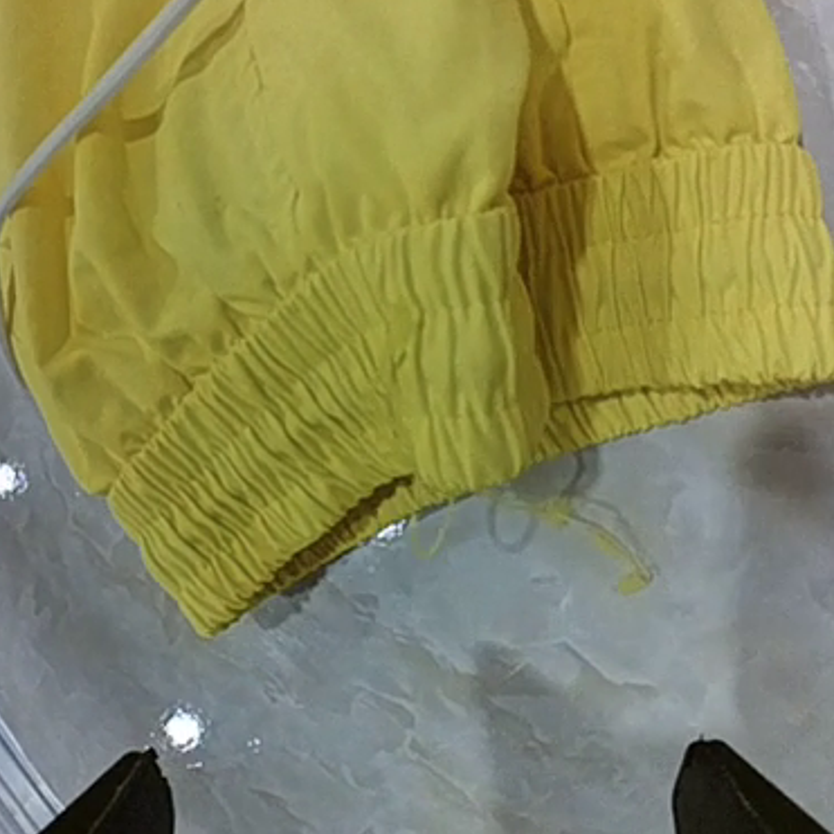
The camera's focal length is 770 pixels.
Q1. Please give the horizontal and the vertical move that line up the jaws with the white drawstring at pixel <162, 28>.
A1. Approximately 0.059 m to the left and 0.100 m up.

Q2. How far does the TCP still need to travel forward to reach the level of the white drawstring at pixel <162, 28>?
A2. 0.117 m from the fingertips.

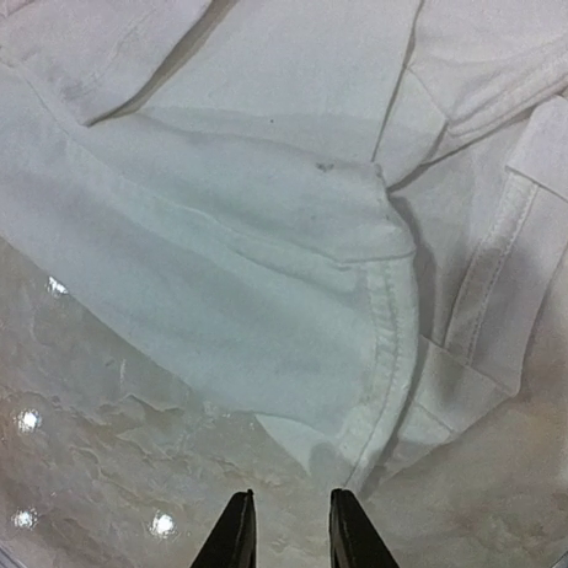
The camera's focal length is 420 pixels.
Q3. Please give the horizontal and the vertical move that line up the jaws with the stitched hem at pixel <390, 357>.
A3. Approximately 0.032 m to the right and 0.014 m up.

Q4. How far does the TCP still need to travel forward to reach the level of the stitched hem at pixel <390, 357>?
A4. 0.046 m from the fingertips.

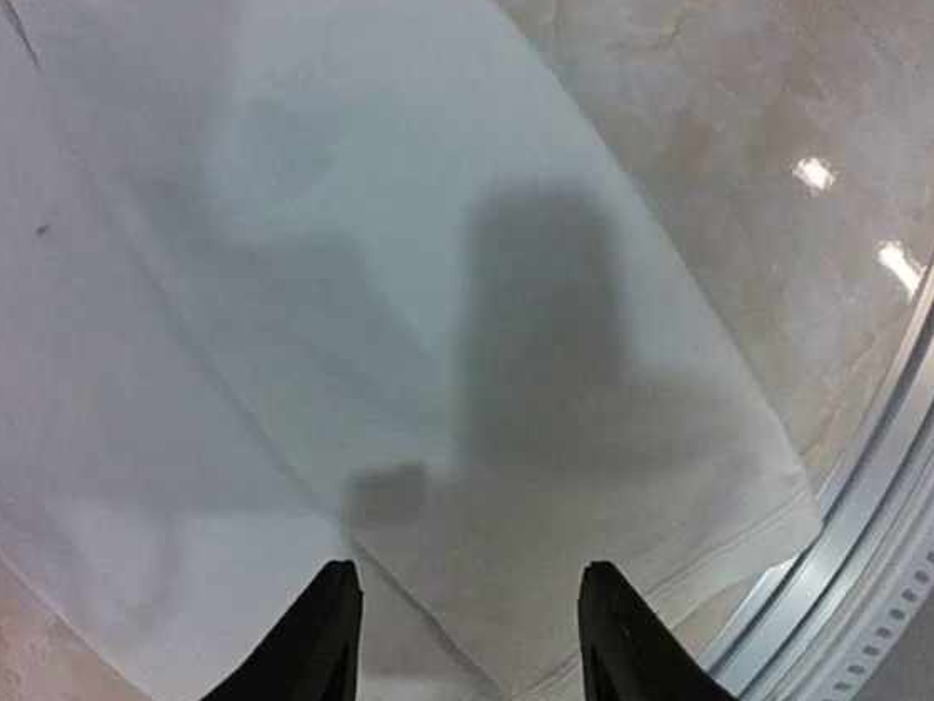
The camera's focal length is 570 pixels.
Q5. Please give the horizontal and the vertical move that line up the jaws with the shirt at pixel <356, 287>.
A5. Approximately 0.030 m to the left and 0.026 m up.

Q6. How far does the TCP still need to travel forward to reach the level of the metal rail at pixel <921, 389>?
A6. 0.086 m from the fingertips.

